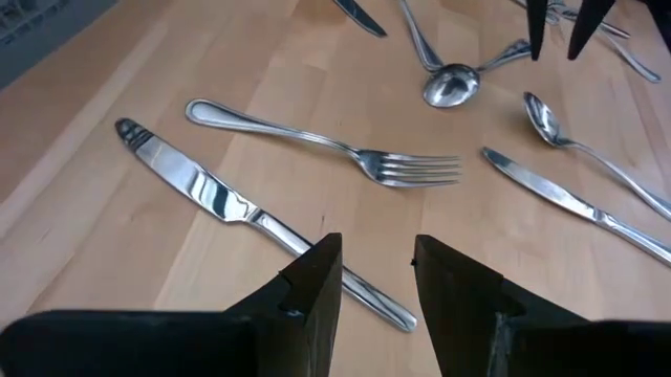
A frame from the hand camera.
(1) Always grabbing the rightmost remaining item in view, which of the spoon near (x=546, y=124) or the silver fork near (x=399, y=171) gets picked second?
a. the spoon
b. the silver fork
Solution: b
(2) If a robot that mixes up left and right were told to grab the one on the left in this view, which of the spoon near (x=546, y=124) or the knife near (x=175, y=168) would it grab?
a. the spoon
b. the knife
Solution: a
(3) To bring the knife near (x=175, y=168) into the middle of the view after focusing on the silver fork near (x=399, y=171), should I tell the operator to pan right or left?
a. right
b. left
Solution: b
